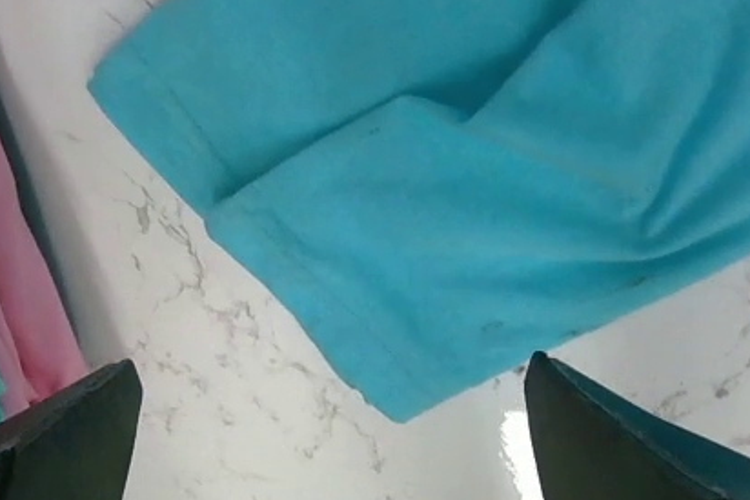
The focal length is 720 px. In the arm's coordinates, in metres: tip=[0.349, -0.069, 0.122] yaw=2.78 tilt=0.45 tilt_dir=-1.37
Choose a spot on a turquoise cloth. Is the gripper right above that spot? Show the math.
Turquoise cloth: pixel (481, 95)
Spot straight below the gripper: (412, 190)
Gap right in the image ≈ 0.021 m
Gap up in the image ≈ 0.033 m
Image right, in the arm's axes = (cos(yaw), sin(yaw)) = (cos(2.78), sin(2.78)) = (-0.935, 0.354)
Image up, in the arm's axes = (-sin(yaw), cos(yaw)) = (-0.354, -0.935)
Move = gap right * image right + gap up * image up = 0.021 * (-0.935, 0.354) + 0.033 * (-0.354, -0.935) = (-0.031, -0.023) m
Target = tip + move = (0.349, -0.069) + (-0.031, -0.023) = (0.318, -0.092) m
Length of the move = sqrt((-0.031)^2 + (-0.023)^2) = 0.039 m
Lined up (within 0.02 m)? 0.039 >= 0.02, so no
